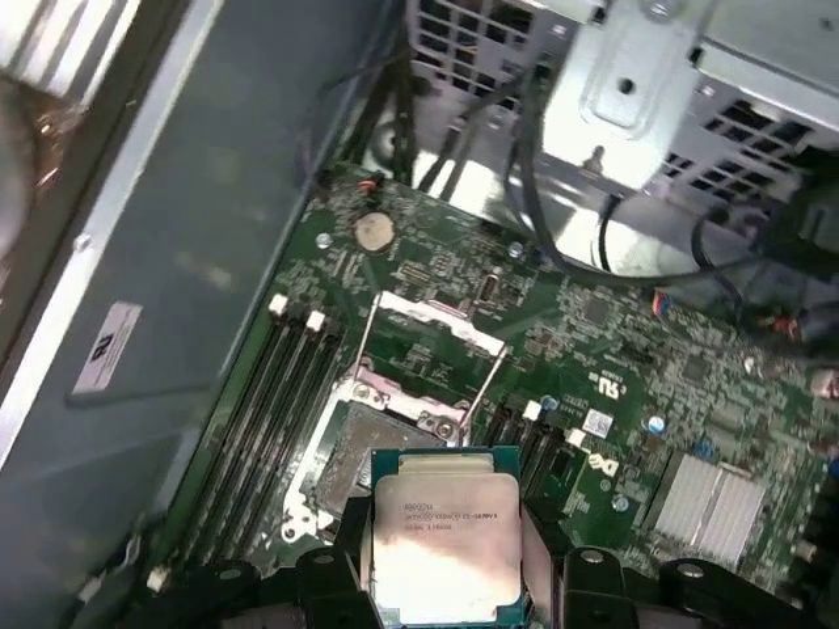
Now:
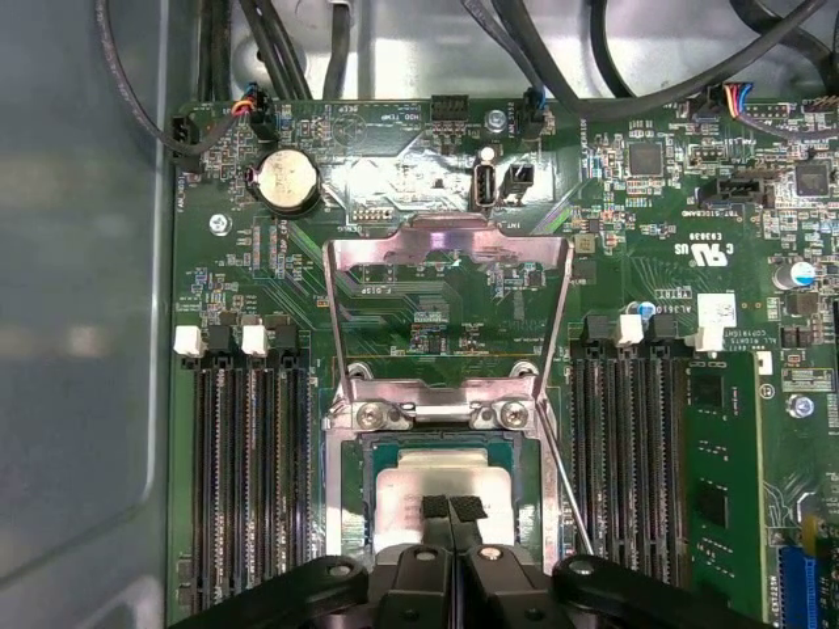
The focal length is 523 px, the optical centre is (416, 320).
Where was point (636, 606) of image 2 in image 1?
on the gripper
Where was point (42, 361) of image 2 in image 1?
[211, 293]
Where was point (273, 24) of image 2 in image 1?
[408, 126]
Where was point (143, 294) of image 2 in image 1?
[262, 263]
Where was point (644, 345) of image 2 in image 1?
[537, 423]
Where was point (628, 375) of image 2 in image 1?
[524, 437]
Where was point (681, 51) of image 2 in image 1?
[658, 251]
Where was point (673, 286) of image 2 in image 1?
[577, 396]
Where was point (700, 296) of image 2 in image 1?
[591, 410]
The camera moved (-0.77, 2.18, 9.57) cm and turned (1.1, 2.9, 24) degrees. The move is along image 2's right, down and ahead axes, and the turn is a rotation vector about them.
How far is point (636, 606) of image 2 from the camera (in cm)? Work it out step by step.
Same point in image 1: it moves with the camera, so can't triangulate
Depth by eye ~ 8.8 cm
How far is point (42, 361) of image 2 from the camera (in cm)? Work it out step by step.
Same point in image 1: (211, 293)
Lens distortion: small
Without the rotation = (211, 293) rotated by (-1.1, -2.9, -24) degrees = (189, 395)
Disparity in x = 189 - 42 = 147 px
Pixels from centre = 189 - 416 = -227 px
Depth = (focal length * move right - pixels from centre * move ahead) / disparity = (523 * (-0.77) - (-227) * 9.57) / 147 = (-402.71 - (-2172.39)) / 147 = 1769.68 / 147 = 12.0 cm
